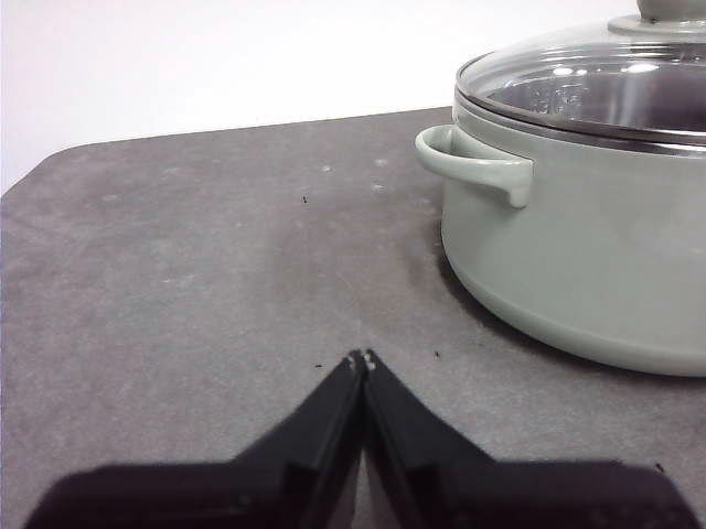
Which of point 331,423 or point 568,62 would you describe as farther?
point 568,62

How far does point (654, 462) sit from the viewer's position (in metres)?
0.236

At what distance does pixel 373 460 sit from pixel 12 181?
0.831m

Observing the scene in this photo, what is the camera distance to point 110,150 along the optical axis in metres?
0.713

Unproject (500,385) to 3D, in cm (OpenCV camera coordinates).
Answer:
(7.9, 6.8, 28.4)

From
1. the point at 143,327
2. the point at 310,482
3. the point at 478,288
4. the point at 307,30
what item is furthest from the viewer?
the point at 307,30

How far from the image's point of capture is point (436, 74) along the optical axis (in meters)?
0.769

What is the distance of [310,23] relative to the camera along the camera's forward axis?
0.707 metres

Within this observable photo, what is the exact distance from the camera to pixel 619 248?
0.231m

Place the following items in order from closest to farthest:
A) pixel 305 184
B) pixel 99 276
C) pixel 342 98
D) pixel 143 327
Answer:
pixel 143 327, pixel 99 276, pixel 305 184, pixel 342 98

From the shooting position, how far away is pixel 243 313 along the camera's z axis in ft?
1.175

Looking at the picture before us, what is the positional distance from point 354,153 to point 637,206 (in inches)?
17.23

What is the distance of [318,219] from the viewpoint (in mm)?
475

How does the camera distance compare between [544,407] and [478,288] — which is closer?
[544,407]

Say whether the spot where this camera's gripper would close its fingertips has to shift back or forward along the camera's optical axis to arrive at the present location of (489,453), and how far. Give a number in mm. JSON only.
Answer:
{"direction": "forward", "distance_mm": 114}

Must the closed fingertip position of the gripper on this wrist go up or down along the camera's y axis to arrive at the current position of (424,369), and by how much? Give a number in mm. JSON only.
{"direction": "down", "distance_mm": 36}

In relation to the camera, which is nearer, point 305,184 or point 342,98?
point 305,184

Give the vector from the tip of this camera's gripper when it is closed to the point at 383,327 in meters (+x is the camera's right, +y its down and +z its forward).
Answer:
(0.015, 0.015, 0.200)

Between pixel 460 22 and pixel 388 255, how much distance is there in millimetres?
490

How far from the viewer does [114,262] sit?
0.432 meters

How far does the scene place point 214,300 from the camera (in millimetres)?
374

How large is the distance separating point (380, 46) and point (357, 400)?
2.360 feet

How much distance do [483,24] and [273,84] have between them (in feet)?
1.057

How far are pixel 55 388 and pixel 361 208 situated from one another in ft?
0.957

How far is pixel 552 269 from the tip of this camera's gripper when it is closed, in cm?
16.2

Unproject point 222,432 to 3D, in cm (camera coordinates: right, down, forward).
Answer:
(-7.4, 9.0, 26.9)

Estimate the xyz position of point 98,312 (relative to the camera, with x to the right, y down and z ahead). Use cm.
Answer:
(-19.3, 3.5, 37.1)
